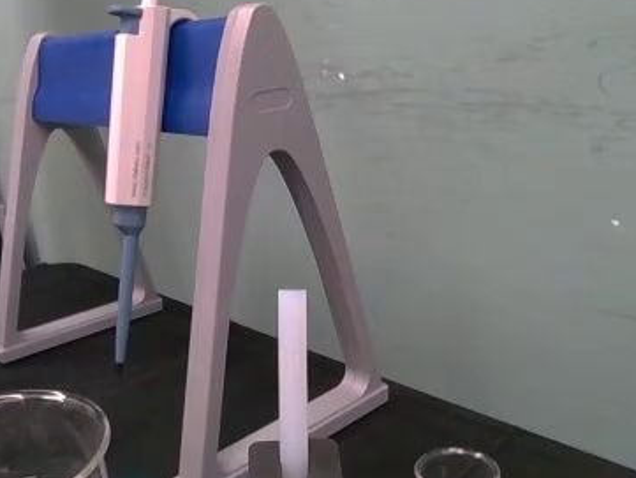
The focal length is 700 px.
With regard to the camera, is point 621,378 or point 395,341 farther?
point 395,341

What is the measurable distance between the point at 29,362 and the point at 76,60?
262 mm

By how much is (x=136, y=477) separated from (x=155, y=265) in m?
0.834

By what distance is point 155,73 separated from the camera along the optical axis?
0.404 metres

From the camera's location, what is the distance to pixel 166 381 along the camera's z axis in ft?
1.774

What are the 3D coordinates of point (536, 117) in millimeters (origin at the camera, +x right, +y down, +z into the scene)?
(204, -115, 671)

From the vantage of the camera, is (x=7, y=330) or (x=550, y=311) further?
(x=550, y=311)

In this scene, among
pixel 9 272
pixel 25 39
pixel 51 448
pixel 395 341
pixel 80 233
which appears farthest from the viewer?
pixel 80 233

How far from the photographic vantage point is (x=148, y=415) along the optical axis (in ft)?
1.628

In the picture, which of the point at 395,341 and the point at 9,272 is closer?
the point at 9,272

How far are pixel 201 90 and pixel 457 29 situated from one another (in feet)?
1.261

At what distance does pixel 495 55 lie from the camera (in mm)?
681

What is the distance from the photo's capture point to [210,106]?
0.396m

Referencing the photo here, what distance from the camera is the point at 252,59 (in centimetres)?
36.7

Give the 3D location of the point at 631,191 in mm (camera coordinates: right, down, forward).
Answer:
(273, -42, 632)

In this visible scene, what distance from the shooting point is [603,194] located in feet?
2.133

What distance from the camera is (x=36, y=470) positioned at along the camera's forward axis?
290 millimetres

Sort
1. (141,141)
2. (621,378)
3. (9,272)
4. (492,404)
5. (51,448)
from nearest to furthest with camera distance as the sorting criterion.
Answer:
(51,448) → (141,141) → (9,272) → (621,378) → (492,404)

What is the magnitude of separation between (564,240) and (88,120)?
456mm

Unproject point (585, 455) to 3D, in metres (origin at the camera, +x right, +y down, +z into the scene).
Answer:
(0.155, 0.126, 0.426)

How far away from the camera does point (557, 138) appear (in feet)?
2.178

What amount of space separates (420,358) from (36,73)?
54.8 cm

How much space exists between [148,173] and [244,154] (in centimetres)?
7.3
